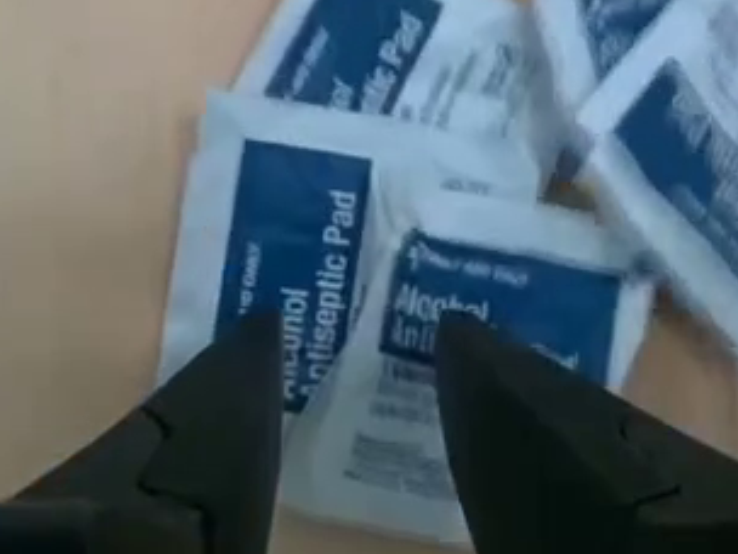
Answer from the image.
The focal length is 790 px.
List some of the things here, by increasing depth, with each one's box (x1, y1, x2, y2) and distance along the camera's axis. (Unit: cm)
- blue white alcohol packet: [279, 190, 653, 544]; 11.1 cm
- blue white alcohol packet: [158, 92, 541, 420]; 11.2 cm

